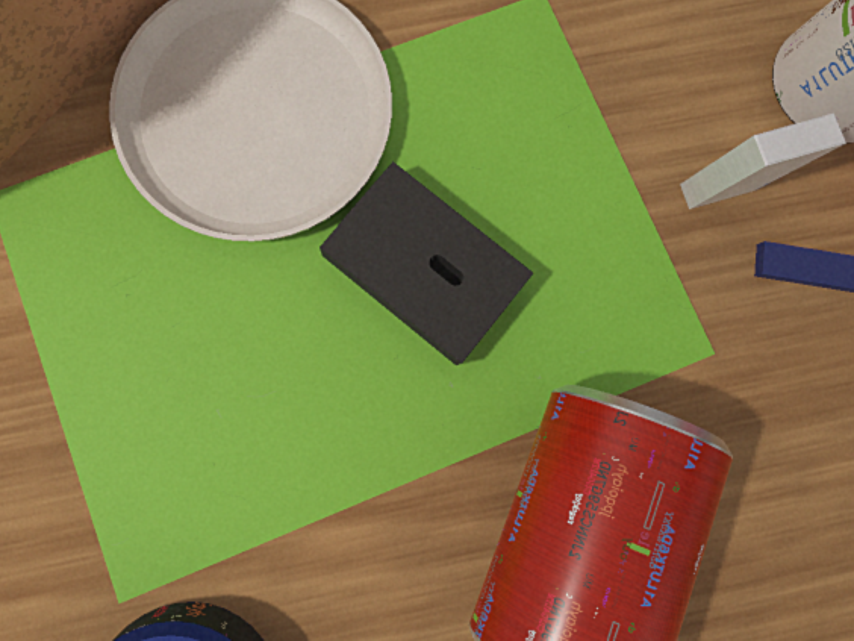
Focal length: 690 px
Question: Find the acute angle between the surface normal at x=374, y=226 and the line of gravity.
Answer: 0°

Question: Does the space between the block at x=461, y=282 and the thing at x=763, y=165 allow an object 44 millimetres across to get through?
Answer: yes

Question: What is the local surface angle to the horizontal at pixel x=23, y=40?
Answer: 90°

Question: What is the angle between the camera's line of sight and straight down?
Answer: 8°

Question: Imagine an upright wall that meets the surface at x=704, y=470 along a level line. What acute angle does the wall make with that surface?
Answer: 64°

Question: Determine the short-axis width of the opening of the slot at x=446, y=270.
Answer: 8 millimetres

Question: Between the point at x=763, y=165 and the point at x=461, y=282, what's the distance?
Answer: 135 millimetres

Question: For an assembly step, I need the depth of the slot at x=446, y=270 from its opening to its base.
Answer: 14 millimetres

